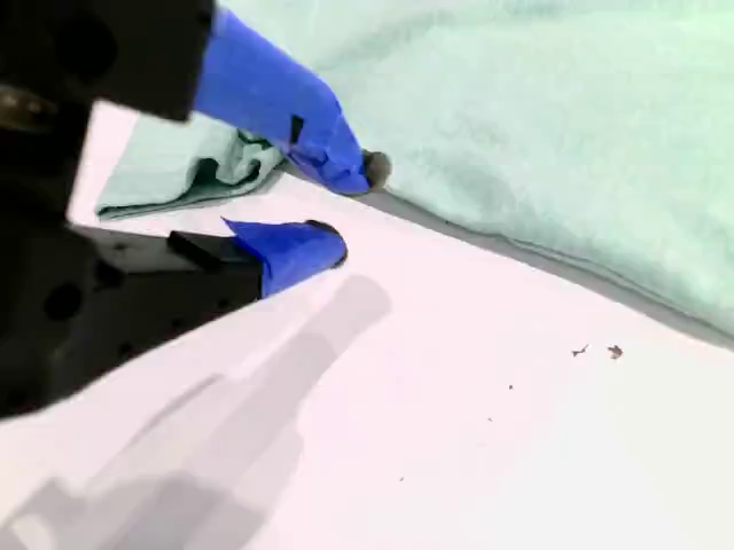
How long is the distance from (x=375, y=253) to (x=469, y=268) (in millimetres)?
28

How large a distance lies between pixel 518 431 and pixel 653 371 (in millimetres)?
29

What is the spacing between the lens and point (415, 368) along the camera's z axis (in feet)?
0.349

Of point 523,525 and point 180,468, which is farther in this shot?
point 180,468

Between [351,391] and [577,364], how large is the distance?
5.1cm

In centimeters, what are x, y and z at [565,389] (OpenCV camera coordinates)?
(4.0, 2.2, 9.2)

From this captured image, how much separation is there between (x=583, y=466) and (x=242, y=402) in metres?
0.081

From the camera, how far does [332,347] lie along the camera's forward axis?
0.118m

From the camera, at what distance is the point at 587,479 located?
0.082 m

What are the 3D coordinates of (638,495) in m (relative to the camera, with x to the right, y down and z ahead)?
(0.047, 0.037, 0.078)

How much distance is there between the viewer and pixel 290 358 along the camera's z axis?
0.120 m

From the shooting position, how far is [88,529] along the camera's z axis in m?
0.114

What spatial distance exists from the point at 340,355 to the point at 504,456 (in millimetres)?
46

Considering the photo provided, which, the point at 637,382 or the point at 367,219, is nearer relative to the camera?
the point at 637,382

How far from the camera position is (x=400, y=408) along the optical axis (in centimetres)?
10.2

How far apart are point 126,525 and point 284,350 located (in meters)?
0.057

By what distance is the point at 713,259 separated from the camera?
9.4cm

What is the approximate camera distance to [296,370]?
11.7 cm

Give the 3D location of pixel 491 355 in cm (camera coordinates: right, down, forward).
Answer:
(2.7, 1.7, 10.1)

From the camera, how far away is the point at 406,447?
97 mm
